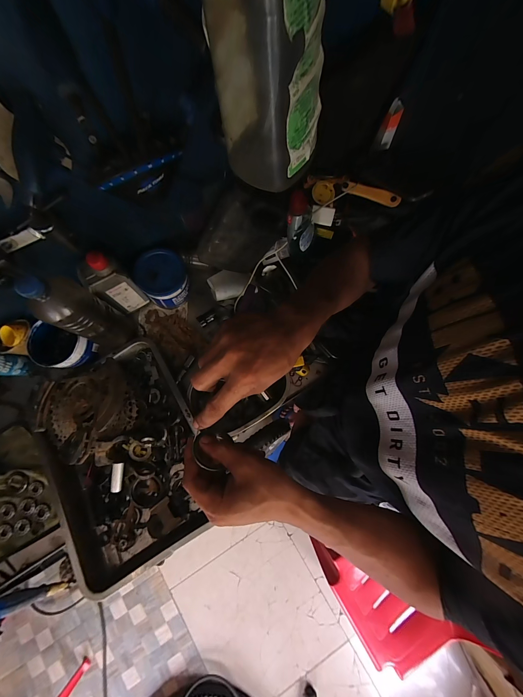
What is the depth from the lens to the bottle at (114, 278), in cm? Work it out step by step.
Opposite edges: (85, 255), (142, 308)
Actual size parallel to the image plane ≈ 15.9 cm
Size in the image = √((142 − 85)² + (308 − 255)²) = 78 px
Focal length ≈ 260 px
Depth = focal length × actual size ÷ size in the image = 260 × 15.9 ÷ 78 = 53.0 cm
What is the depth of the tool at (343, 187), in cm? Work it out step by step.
Opposite edges: (310, 194), (401, 197)
Actual size parallel to the image plane ≈ 20.5 cm
Size in the image = √((401 − 310)² + (197 − 194)²) = 91 px
Depth = focal length × actual size ÷ size in the image = 260 × 20.5 ÷ 91 = 58.6 cm
